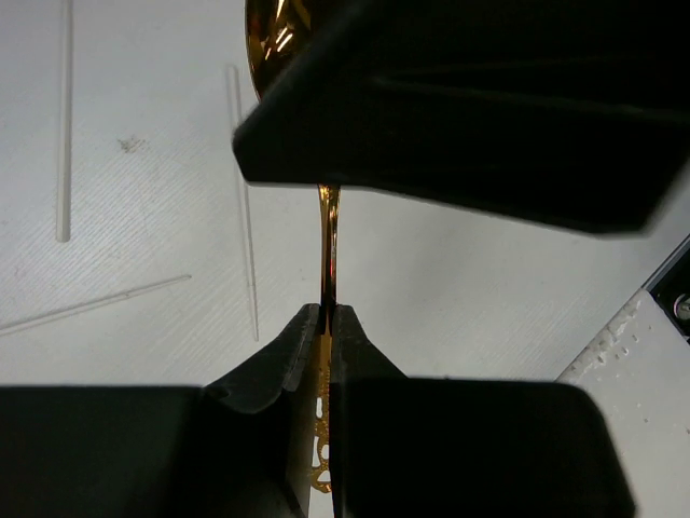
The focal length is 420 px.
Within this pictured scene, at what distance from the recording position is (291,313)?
1.229 feet

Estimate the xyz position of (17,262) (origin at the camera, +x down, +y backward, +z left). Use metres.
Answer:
(-0.002, -0.328, 0.254)

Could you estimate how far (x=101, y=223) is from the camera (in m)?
0.337

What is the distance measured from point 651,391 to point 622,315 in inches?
3.79

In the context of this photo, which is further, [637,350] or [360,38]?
[637,350]

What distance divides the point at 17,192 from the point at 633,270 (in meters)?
0.576

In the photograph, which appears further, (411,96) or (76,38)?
(76,38)

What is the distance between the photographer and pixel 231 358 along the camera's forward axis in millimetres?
367

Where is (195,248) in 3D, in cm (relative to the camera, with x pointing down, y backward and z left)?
(-1.4, -35.4, 12.2)

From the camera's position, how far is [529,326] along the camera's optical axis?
0.423m

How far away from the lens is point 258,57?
114 mm

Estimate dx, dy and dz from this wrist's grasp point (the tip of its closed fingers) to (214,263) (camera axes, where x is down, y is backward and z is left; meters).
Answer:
(-0.019, -0.208, 0.102)

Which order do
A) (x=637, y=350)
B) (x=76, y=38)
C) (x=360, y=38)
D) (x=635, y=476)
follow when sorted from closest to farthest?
(x=635, y=476) → (x=360, y=38) → (x=76, y=38) → (x=637, y=350)

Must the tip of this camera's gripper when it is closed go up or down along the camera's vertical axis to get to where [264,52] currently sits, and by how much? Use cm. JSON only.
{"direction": "up", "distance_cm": 7.5}

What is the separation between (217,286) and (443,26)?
320 millimetres

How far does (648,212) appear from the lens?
0.077 m

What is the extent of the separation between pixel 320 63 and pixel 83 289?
1.111ft

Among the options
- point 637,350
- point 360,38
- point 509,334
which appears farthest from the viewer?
point 637,350

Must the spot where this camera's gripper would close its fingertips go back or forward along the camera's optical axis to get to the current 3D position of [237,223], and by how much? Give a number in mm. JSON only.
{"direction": "forward", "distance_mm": 209}

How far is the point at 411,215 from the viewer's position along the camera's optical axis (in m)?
0.388

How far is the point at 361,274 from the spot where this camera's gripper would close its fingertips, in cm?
23.6

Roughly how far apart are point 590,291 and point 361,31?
44.8 cm

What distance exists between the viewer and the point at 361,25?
7.0cm

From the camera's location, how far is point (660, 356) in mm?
457

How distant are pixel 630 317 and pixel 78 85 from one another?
56.3 centimetres

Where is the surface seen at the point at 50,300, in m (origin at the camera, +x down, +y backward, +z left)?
(0.028, -0.335, 0.233)

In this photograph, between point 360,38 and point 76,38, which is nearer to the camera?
point 360,38
